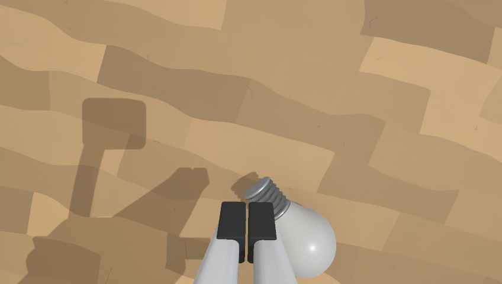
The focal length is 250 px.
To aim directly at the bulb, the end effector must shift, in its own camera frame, down.
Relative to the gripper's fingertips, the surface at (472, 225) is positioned 20.4 cm to the right, 9.1 cm down and 7.8 cm forward.
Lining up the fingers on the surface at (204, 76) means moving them 3.8 cm to the left and 3.4 cm up.
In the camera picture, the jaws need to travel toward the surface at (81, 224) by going down.
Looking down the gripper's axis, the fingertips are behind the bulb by 4.0 cm.
